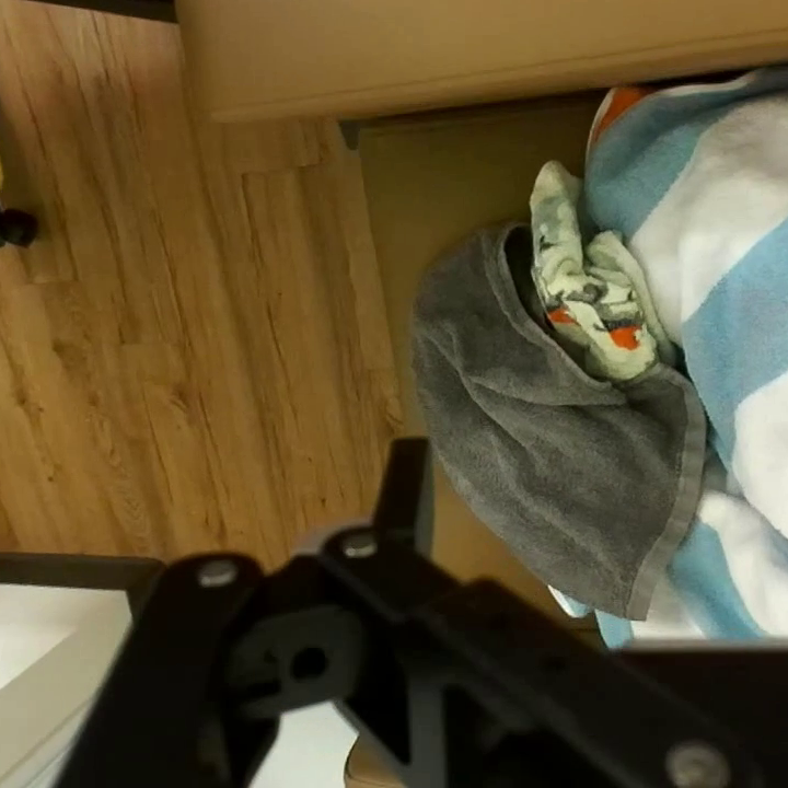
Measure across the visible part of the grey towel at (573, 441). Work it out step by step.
True span ≈ 32.3 cm
Edges: (418, 293), (679, 542)
Span in the image = √((679 - 418)² + (542 - 293)²) = 361 px
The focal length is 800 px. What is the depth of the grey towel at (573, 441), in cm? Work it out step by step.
Distance = focal length · true span / span in the image = 800 · 32.3 / 361 = 71.6 cm
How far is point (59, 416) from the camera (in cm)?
161.2
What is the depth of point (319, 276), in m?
1.355
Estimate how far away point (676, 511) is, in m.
0.652
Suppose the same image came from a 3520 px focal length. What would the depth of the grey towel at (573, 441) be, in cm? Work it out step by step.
Distance = focal length · true span / span in the image = 3520 · 32.3 / 361 = 314.9 cm
